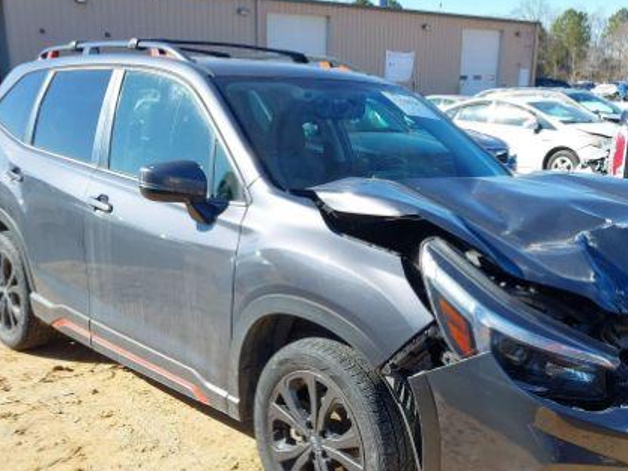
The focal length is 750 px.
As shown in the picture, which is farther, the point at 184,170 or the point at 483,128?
the point at 483,128

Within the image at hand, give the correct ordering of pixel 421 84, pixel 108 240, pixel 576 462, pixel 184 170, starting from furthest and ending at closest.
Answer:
pixel 421 84, pixel 108 240, pixel 184 170, pixel 576 462

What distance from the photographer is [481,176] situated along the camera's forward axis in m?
3.71

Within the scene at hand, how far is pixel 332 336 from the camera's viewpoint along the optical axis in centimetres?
280

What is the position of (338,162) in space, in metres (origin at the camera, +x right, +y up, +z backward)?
(0.12, 0.33, -3.44)

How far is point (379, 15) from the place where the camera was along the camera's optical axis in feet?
102

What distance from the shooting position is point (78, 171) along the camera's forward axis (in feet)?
13.2

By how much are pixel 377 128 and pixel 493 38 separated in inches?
1315

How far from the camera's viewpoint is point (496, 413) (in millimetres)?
2143

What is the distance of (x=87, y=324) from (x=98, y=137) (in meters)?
0.99

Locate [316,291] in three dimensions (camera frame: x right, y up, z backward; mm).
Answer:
(9, -203, -2690)

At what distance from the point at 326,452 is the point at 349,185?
39.4 inches

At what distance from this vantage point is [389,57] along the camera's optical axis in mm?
31704

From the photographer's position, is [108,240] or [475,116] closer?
[108,240]

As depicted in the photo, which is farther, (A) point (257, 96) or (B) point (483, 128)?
(B) point (483, 128)

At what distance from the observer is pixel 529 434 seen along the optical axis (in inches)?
82.6

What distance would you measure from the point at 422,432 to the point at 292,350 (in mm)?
680

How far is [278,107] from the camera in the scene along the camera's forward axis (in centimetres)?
352

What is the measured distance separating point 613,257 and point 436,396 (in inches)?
33.3

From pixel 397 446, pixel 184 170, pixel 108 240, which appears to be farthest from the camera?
pixel 108 240

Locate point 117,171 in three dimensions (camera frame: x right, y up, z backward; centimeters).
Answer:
(-96, 31, -380)

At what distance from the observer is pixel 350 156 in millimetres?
3508

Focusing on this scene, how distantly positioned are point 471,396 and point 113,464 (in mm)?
2017
